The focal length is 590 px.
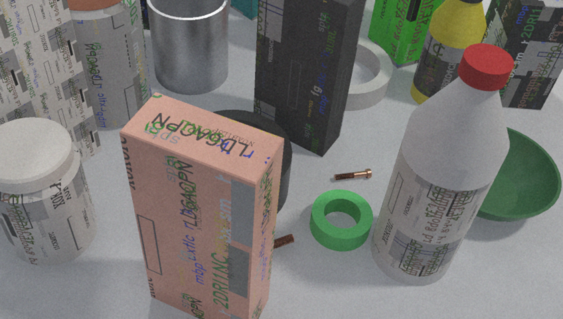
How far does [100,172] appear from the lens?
0.543 metres

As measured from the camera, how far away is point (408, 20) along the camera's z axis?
628 millimetres

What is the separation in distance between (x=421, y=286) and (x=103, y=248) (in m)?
0.265

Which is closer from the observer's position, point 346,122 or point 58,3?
point 58,3

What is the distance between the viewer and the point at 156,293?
45.2cm

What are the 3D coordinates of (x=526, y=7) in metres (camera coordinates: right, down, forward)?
(0.228, -0.142, 0.549)

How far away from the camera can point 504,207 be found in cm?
54.2

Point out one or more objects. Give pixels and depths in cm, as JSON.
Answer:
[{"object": "box", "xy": [204, 207], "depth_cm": 34.2}, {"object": "jar", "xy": [44, 193], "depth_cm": 41.2}, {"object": "bottle", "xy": [443, 170], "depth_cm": 38.2}]

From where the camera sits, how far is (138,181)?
0.353 m

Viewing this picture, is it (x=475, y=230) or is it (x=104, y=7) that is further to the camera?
(x=475, y=230)

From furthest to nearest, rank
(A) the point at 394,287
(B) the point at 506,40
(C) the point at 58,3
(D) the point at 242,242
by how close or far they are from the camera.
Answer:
(B) the point at 506,40, (A) the point at 394,287, (C) the point at 58,3, (D) the point at 242,242

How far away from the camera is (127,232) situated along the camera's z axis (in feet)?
1.642

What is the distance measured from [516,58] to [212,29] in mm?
306

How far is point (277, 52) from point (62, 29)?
0.177 m

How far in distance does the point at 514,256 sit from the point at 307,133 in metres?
0.214

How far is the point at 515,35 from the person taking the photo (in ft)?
1.878

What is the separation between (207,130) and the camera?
1.083 ft

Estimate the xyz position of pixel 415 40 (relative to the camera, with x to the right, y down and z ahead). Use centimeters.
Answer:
(14.8, -13.2, 65.2)
